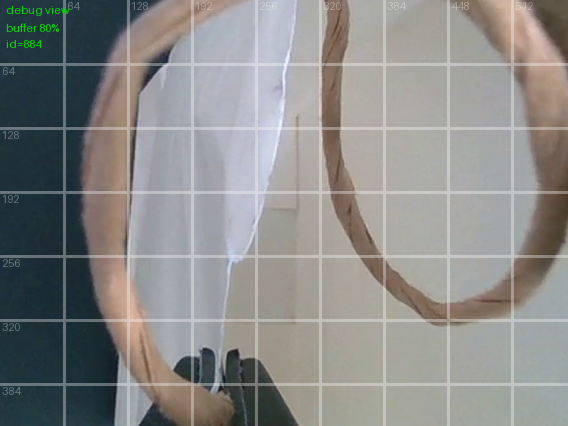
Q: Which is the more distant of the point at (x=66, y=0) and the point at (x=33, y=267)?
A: point at (x=66, y=0)
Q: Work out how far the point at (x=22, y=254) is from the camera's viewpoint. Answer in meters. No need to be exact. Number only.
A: 0.35
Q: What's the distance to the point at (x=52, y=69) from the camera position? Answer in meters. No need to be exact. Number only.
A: 0.40
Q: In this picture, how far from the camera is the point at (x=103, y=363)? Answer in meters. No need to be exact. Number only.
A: 0.35
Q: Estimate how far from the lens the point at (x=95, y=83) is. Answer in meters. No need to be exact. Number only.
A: 0.40
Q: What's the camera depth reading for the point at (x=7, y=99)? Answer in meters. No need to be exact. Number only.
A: 0.38
